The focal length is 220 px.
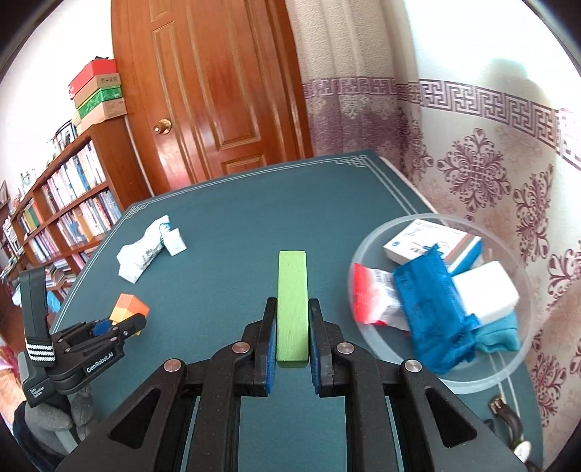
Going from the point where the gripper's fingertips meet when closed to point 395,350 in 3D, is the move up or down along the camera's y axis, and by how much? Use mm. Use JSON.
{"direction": "down", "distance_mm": 57}

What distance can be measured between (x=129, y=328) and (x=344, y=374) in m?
0.225

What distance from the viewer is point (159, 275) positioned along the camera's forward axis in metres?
0.320

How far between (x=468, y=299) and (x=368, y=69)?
53.5 centimetres

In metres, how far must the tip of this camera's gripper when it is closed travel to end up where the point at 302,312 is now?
0.028

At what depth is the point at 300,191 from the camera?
432 millimetres

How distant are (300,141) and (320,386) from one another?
3.081 ft

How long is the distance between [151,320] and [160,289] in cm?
5.5

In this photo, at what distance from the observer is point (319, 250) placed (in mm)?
299

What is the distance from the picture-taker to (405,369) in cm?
6.3

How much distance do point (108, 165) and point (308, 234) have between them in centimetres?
89.6

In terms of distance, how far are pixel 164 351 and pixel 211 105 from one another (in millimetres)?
896

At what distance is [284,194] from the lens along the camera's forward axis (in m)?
0.432

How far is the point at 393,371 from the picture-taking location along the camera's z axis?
0.068 meters

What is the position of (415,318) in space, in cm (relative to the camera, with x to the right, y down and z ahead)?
(9.5, 5.5, 14.7)

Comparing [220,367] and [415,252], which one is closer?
[220,367]

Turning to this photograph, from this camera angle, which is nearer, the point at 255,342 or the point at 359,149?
the point at 255,342

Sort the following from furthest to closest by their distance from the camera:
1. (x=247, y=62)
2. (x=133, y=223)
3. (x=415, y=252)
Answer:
(x=247, y=62), (x=133, y=223), (x=415, y=252)

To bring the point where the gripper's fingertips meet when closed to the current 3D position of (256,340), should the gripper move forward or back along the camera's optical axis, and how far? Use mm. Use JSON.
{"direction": "back", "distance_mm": 44}

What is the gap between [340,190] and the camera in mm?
409

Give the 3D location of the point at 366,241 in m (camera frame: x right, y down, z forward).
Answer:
(0.085, -0.005, 0.243)

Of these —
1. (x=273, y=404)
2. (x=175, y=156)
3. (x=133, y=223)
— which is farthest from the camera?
(x=175, y=156)

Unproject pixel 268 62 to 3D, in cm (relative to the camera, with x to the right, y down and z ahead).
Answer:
(-8.9, -71.7, 65.1)

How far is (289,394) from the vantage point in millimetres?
165

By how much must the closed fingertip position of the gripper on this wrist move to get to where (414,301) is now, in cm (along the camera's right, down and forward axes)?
(9.7, 0.8, 2.6)

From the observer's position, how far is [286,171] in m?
0.521

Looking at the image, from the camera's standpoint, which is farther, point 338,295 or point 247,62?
point 247,62
